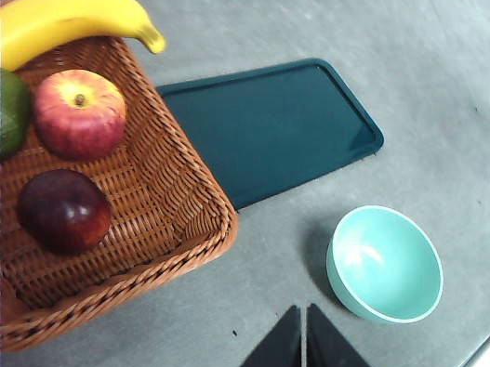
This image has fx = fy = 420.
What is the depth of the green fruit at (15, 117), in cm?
34.3
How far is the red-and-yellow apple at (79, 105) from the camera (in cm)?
34.1
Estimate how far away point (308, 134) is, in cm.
52.2
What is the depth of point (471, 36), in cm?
83.3
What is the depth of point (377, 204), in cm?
51.4
